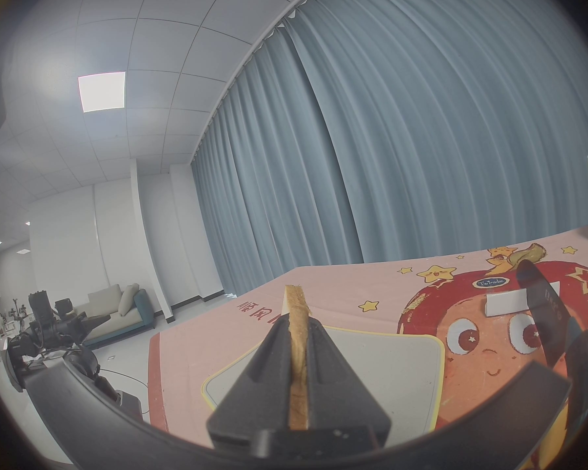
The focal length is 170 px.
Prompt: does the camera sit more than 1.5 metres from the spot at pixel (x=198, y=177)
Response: yes

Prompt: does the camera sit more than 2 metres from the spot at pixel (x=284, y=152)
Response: no

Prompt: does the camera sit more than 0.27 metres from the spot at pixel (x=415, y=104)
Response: yes

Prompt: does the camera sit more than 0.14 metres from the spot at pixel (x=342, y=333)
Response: yes

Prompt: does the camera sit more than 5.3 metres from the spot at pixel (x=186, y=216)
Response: no

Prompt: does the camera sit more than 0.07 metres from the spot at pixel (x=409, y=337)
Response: yes

